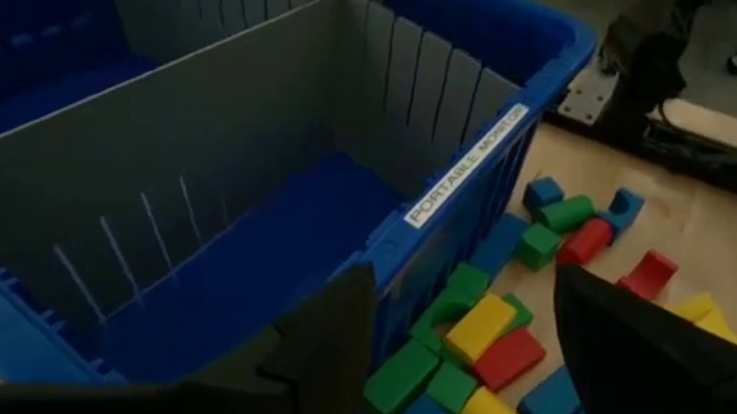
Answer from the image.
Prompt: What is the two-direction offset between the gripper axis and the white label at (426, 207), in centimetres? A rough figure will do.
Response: 1 cm to the left, then 3 cm down

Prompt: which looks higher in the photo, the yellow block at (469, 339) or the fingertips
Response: the fingertips

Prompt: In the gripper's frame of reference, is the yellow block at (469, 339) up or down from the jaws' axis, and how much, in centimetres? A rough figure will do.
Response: 18 cm down

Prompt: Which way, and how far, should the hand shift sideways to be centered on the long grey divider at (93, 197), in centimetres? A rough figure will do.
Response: 23 cm to the left

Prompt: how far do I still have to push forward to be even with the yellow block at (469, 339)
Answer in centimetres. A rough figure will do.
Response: 23 cm

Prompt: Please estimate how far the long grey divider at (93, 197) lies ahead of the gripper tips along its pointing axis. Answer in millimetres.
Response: 206 mm

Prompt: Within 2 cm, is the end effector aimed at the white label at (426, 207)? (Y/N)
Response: N

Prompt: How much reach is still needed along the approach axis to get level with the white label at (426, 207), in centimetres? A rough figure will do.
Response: 13 cm

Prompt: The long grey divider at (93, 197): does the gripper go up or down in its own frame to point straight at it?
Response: down

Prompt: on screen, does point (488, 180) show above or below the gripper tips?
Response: above

